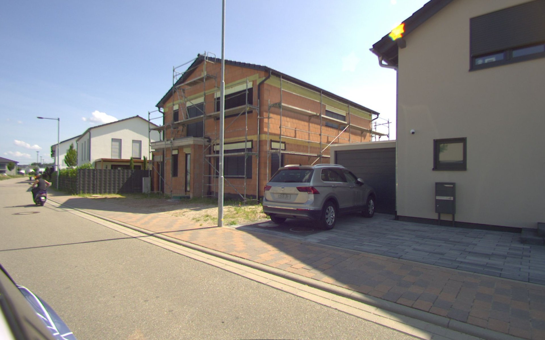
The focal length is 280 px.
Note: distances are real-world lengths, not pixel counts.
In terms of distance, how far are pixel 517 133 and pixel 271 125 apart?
28.2ft

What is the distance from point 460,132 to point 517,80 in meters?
1.61

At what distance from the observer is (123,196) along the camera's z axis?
2077 centimetres

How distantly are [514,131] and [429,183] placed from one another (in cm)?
226

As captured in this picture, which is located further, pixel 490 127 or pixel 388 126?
pixel 388 126

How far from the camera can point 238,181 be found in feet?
45.3

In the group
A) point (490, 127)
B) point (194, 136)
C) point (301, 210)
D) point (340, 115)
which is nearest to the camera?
point (301, 210)

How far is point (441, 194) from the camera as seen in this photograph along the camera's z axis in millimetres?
7682

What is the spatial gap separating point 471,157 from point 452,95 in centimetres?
173

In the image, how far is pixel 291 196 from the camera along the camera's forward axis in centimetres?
680

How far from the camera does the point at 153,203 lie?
14351mm

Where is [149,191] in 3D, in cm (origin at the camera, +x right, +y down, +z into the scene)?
(-766, 139, 1827)

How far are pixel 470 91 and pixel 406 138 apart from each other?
6.32 feet

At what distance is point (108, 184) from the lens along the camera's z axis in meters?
21.0

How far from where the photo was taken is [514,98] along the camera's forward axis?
6880mm

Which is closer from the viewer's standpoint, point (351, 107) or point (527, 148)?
point (527, 148)

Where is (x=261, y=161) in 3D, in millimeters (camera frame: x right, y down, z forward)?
(-320, -353, 12711)

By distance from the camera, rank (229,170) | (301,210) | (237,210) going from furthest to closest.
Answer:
(229,170)
(237,210)
(301,210)

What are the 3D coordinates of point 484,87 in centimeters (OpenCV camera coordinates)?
(556, -204, 730)

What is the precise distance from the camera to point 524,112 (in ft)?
22.2

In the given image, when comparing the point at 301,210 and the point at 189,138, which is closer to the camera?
the point at 301,210

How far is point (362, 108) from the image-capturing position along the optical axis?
1922 cm

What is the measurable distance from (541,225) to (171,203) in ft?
44.5
